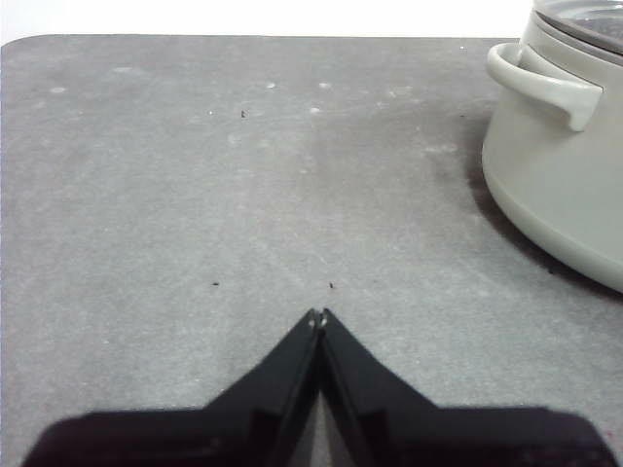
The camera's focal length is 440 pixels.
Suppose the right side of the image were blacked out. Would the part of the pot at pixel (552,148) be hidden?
yes
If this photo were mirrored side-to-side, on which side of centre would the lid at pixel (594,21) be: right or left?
left
